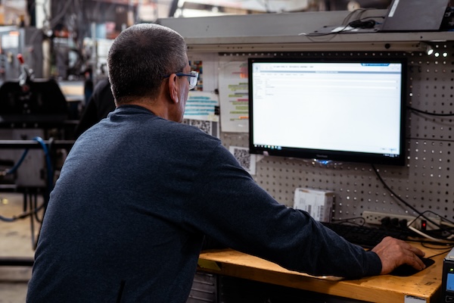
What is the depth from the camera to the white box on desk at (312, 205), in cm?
204.9
